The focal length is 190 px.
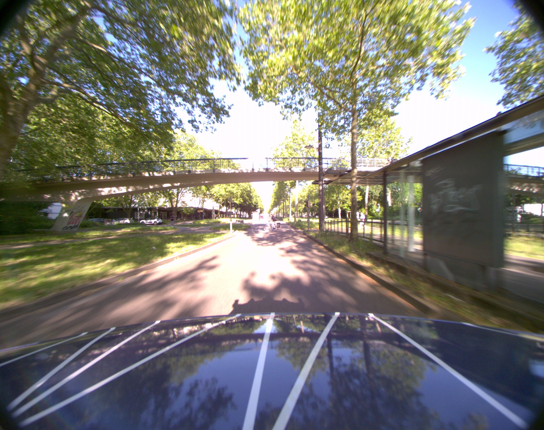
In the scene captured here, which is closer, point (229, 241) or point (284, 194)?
point (229, 241)

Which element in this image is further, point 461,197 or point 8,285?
point 8,285

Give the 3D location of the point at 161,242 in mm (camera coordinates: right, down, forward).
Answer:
(-6501, 1475, 11131)

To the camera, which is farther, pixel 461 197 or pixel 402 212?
pixel 402 212

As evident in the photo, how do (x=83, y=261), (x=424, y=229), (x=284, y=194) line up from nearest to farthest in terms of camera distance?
(x=424, y=229)
(x=83, y=261)
(x=284, y=194)

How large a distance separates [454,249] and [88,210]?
25.8m

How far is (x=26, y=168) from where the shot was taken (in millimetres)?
14085

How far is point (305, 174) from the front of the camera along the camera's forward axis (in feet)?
59.7

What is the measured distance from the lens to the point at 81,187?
1689cm

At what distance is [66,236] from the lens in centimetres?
1351

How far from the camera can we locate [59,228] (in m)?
16.8

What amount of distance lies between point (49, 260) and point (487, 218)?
1211 cm

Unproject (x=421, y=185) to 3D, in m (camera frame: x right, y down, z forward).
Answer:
(3.05, -0.64, 3.91)

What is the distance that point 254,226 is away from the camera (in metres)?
29.2

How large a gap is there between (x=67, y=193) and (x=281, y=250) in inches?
801

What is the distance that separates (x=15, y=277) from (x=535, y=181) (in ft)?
124

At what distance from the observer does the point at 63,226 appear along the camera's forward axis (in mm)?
16866

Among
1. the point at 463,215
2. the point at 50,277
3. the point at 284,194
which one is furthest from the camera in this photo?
the point at 284,194

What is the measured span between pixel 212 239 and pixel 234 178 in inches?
294

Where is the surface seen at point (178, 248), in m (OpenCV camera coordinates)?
(-4.47, 1.47, 9.00)

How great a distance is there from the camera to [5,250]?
929 centimetres

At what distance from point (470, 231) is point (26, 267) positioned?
1111cm

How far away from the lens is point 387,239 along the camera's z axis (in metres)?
5.10
